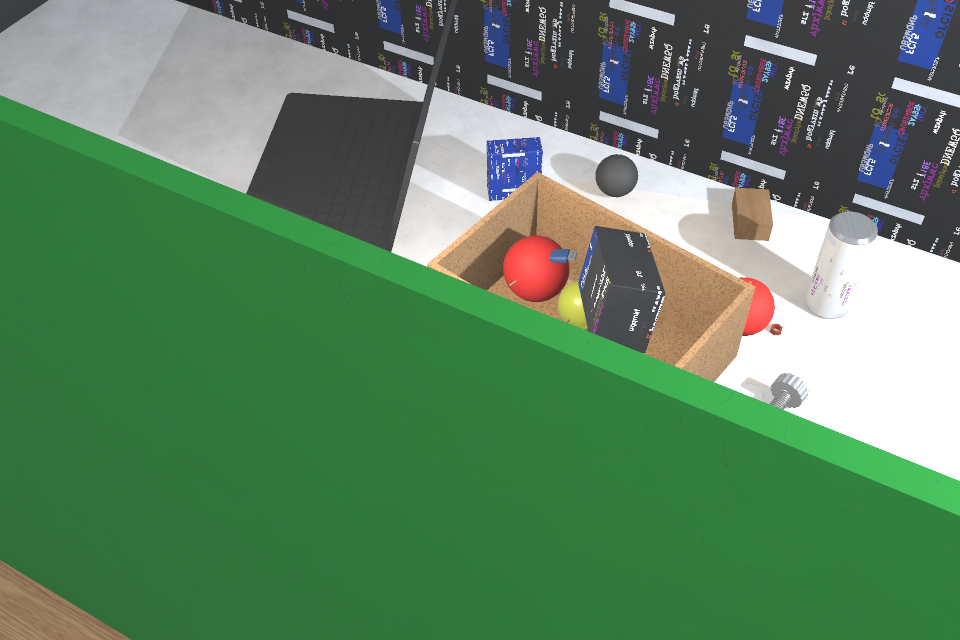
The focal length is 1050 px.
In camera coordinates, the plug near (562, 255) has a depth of 1.21 m.
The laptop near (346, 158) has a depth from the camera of 1.45 m.
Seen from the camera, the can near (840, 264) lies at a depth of 1.19 m.
